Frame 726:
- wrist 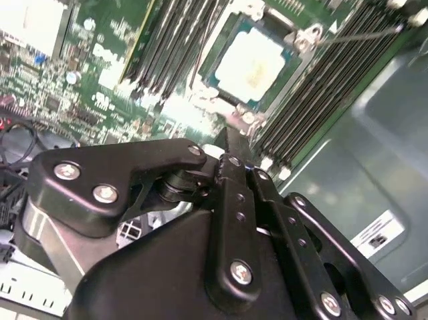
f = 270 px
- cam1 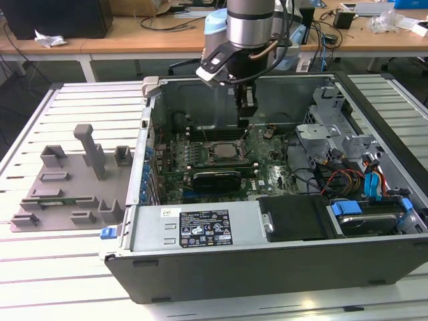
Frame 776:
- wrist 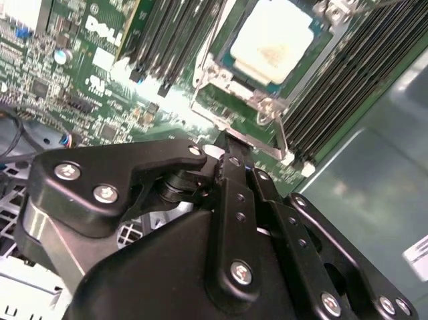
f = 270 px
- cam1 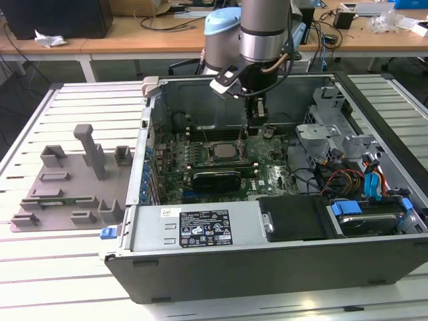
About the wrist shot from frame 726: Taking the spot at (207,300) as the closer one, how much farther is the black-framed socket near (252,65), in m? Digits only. 0.144
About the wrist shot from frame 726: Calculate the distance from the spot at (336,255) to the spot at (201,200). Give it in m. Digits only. 0.059
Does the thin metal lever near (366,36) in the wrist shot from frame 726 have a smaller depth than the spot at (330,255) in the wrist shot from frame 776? no
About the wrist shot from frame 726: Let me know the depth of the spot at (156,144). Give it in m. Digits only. 0.110
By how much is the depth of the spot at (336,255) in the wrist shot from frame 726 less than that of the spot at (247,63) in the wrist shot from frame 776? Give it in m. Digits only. 0.079
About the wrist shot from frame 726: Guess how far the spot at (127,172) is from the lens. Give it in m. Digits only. 0.084
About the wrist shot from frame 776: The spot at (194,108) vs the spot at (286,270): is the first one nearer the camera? no
